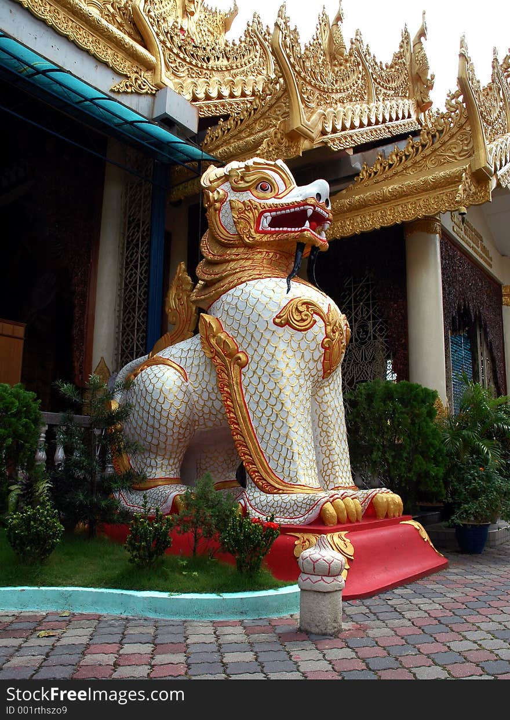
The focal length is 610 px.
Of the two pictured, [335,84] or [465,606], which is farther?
[335,84]

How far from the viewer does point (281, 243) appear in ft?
14.5

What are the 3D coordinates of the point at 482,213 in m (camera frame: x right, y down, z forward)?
(3.53, -2.27, 9.52)

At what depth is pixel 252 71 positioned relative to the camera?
7.83 meters

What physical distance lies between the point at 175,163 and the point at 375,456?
12.1 feet

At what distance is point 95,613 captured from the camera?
10.2ft

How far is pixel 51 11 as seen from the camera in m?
5.93

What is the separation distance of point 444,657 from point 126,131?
533cm

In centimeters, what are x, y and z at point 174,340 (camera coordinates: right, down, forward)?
(-65, -16, 495)

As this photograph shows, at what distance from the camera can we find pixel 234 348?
4168mm

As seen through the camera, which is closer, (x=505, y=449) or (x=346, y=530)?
(x=346, y=530)

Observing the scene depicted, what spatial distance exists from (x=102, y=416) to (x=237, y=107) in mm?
4730

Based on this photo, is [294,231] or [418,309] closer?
[294,231]

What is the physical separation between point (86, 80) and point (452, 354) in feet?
20.9

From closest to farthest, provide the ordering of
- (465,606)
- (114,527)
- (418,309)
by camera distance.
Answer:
(465,606), (114,527), (418,309)

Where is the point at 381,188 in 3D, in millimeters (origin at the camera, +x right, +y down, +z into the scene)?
(1303, -1766, 6312)

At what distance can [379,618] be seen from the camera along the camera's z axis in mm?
3086

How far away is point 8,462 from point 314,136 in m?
3.89

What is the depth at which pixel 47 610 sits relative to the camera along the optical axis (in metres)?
3.13

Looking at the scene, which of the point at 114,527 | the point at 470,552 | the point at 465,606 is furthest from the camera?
the point at 470,552

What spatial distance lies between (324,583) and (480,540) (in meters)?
3.18

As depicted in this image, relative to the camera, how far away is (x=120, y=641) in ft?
8.54

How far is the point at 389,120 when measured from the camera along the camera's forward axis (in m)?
7.27
